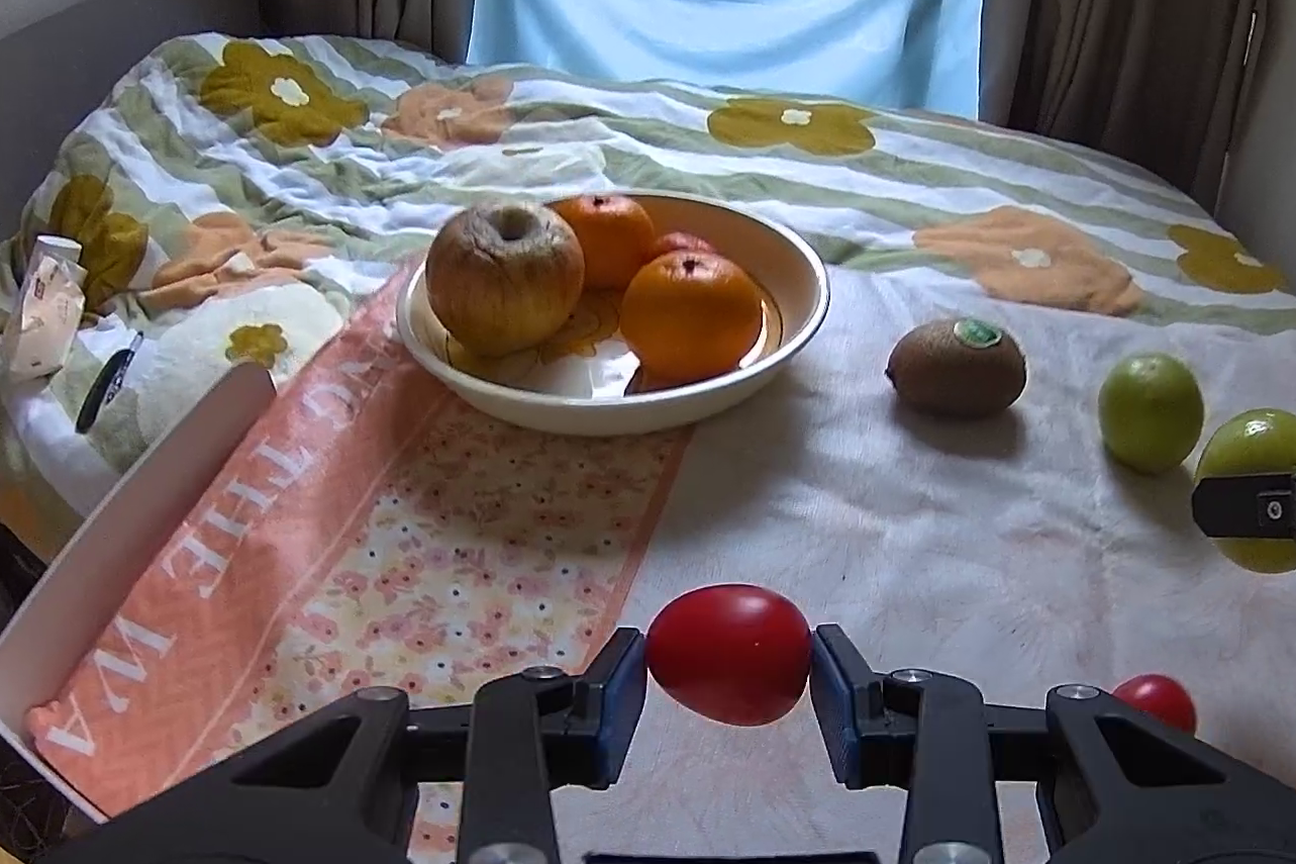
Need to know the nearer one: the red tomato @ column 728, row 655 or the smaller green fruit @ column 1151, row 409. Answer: The red tomato is closer to the camera.
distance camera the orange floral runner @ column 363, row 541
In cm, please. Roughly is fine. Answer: It's 26 cm away.
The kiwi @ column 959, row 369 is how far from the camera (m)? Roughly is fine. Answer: I'd estimate 0.31 m.
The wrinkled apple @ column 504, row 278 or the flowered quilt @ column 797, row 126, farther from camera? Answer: The flowered quilt, I'd say.
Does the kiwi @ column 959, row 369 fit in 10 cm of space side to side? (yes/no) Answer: yes
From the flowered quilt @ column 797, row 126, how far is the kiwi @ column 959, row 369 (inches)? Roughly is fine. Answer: They're about 35 in apart.
